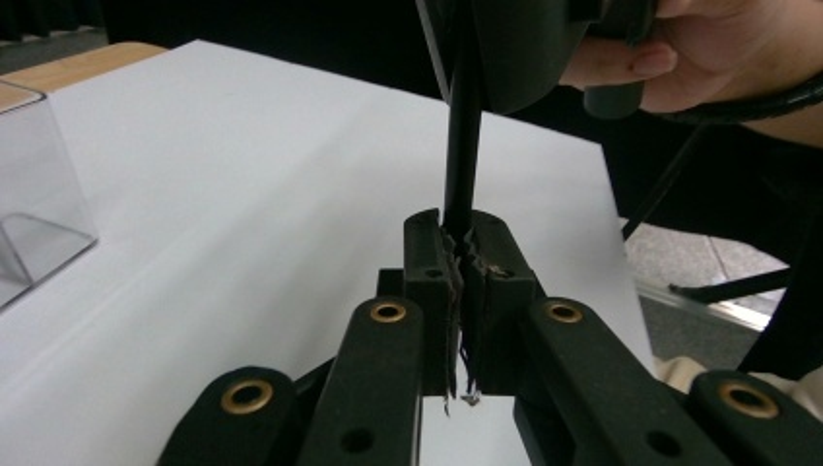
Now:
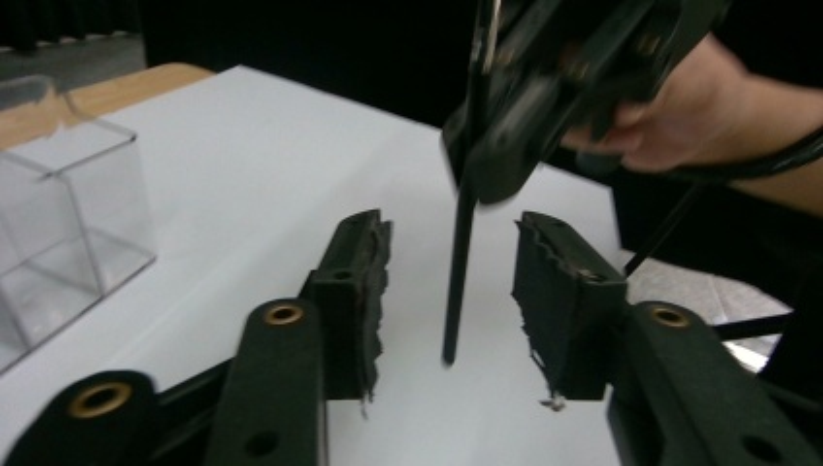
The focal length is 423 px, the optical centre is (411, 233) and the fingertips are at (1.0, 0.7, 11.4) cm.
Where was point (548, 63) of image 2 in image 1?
out of view
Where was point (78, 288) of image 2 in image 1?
[5, 277]
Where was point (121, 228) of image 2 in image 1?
[55, 211]
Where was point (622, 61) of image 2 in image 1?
out of view
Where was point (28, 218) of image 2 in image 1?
out of view
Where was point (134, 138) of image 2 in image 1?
[45, 97]
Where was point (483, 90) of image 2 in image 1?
out of view
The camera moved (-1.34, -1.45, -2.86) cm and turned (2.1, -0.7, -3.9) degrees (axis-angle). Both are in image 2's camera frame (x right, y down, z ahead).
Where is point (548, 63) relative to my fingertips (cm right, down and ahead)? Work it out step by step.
Same point in image 1: out of view, so can't triangulate
Estimated depth ≈ 16.1 cm
Right of the camera = (x - centre x) * depth / focal length = (548 - 411) * 16.1 / 423 = 5.2 cm
Down from the camera = (y - centre y) * depth / focal length = (63 - 233) * 16.1 / 423 = -6.5 cm
Offset = (right, down, depth) - fingertips = (5.2, -6.5, 16.1) - (1.0, 0.7, 11.4) = (4.2, -7.2, 4.7) cm
Between the fingers? no
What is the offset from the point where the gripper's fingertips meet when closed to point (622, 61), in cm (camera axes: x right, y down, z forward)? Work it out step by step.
Same point in image 1: out of view, so can't triangulate
Estimated depth ≈ 13.7 cm
Right of the camera = (x - centre x) * depth / focal length = (622 - 411) * 13.7 / 423 = 6.8 cm
Down from the camera = (y - centre y) * depth / focal length = (61 - 233) * 13.7 / 423 = -5.6 cm
Offset = (right, down, depth) - fingertips = (6.8, -5.6, 13.7) - (1.0, 0.7, 11.4) = (5.8, -6.3, 2.3) cm
Between the fingers? no
